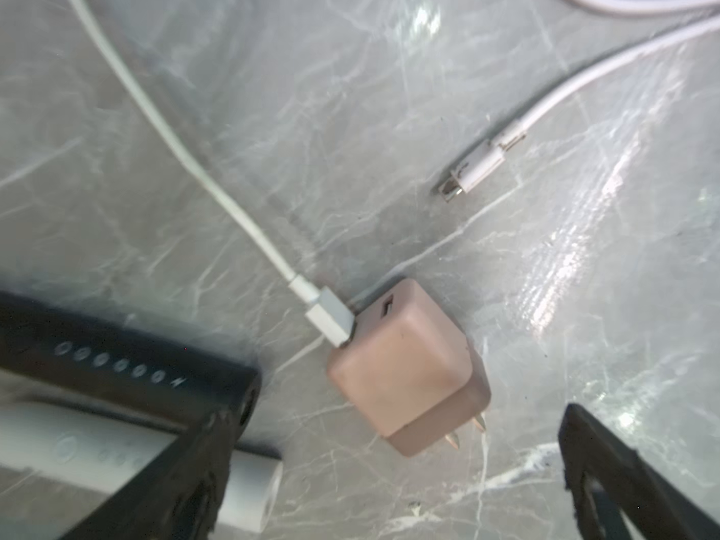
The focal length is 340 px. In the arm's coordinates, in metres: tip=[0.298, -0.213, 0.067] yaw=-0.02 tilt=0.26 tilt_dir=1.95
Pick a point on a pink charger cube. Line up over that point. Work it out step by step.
Pink charger cube: at (406, 369)
Going straight down, the gripper lands at: (404, 376)
Error right in the picture ≈ 0.001 m
Error up in the picture ≈ 0.002 m
Picture right, in the arm's axes = (cos(yaw), sin(yaw)) = (cos(-0.02), sin(-0.02)) = (1.000, -0.020)
Picture up, in the arm's axes = (-sin(yaw), cos(yaw)) = (0.020, 1.000)
Move = error right × picture right + error up × picture up = 0.001 × (1.000, -0.020) + 0.002 × (0.020, 1.000) = (0.001, 0.002) m
Target = tip + move = (0.298, -0.213) + (0.001, 0.002) = (0.299, -0.211) m
Distance to move = √(0.001² + 0.002²) = 0.002 m
Lined up to begin with (within 0.02 m)? 0.002 < 0.02, so yes
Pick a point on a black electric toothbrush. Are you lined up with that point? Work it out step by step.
Black electric toothbrush: at (93, 353)
Going straight down, the gripper lands at: (404, 376)
Error right in the picture ≈ -0.125 m
Error up in the picture ≈ -0.005 m, ignoring height (the point only appears above the landing spot because of the viewpoint)
Picture right, in the arm's axes = (cos(yaw), sin(yaw)) = (cos(-0.02), sin(-0.02)) = (1.000, -0.020)
Picture up, in the arm's axes = (-sin(yaw), cos(yaw)) = (0.020, 1.000)
Move = error right × picture right + error up × picture up = -0.125 × (1.000, -0.020) + (-0.005) × (0.020, 1.000) = (-0.125, -0.003) m
Target = tip + move = (0.298, -0.213) + (-0.125, -0.003) = (0.173, -0.216) m
Distance to move = √((-0.125)² + (-0.003)²) = 0.125 m
Lined up (within 0.02 m)? 0.125 ≥ 0.02, so no
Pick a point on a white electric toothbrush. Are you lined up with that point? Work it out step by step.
White electric toothbrush: at (103, 451)
Going straight down, the gripper lands at: (404, 376)
Error right in the picture ≈ -0.129 m
Error up in the picture ≈ -0.049 m
Picture right, in the arm's axes = (cos(yaw), sin(yaw)) = (cos(-0.02), sin(-0.02)) = (1.000, -0.020)
Picture up, in the arm's axes = (-sin(yaw), cos(yaw)) = (0.020, 1.000)
Move = error right × picture right + error up × picture up = -0.129 × (1.000, -0.020) + (-0.049) × (0.020, 1.000) = (-0.130, -0.046) m
Target = tip + move = (0.298, -0.213) + (-0.130, -0.046) = (0.168, -0.259) m
Distance to move = √((-0.130)² + (-0.046)²) = 0.138 m
Lined up (within 0.02 m)? 0.138 ≥ 0.02, so no
